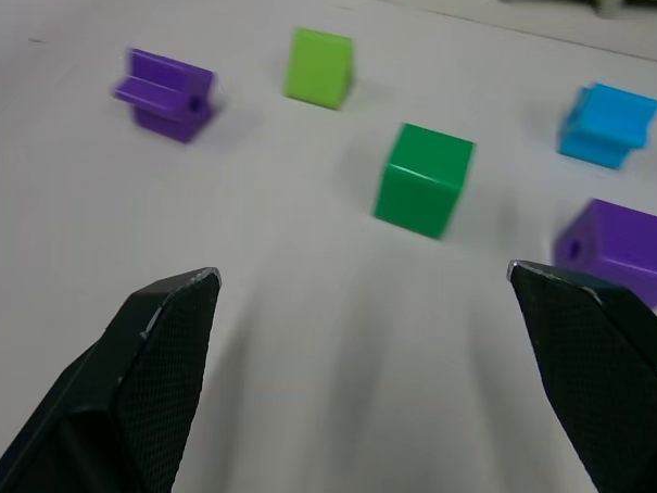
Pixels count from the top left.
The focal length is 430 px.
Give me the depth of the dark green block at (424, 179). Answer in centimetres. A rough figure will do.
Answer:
15
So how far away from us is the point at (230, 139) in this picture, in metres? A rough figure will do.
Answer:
0.19
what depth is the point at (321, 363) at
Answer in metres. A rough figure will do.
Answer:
0.13
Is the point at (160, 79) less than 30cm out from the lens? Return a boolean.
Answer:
True
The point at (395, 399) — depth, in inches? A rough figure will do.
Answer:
5
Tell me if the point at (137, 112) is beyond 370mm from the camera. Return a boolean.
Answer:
False
